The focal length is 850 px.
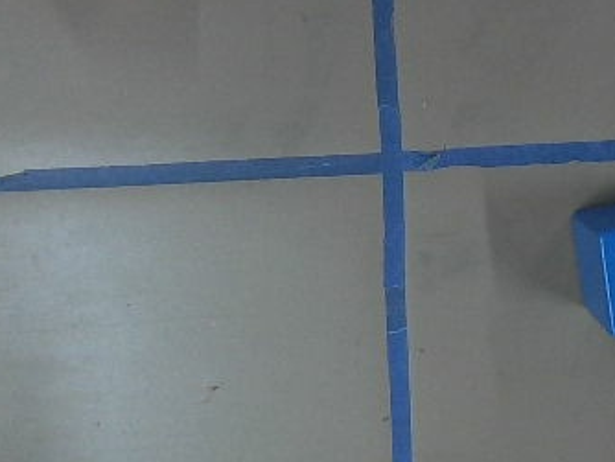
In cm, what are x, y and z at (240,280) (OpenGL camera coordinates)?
(-3.3, -2.4, -42.0)

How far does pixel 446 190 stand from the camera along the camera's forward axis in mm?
405

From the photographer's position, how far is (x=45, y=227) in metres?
0.42

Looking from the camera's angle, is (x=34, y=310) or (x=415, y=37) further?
(x=34, y=310)

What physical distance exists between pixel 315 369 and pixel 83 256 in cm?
12.6

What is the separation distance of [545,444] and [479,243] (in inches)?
4.41

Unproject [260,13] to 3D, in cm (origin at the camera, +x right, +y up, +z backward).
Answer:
(-2.1, 9.9, -39.5)

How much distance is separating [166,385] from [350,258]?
0.373 ft

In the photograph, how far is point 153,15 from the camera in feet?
1.31

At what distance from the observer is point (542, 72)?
1.286 feet

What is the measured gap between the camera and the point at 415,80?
39.6 cm

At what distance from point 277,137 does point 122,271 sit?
10.1 centimetres

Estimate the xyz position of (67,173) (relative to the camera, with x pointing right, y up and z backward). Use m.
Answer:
(-0.114, 0.027, -0.415)

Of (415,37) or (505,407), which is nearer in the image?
(415,37)

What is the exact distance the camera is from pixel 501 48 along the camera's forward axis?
1.283ft

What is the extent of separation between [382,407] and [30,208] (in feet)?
0.65

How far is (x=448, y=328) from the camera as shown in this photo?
0.42 metres

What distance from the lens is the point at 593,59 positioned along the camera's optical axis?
38.9 centimetres

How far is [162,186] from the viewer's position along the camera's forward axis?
0.41m

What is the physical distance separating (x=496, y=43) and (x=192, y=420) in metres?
0.24
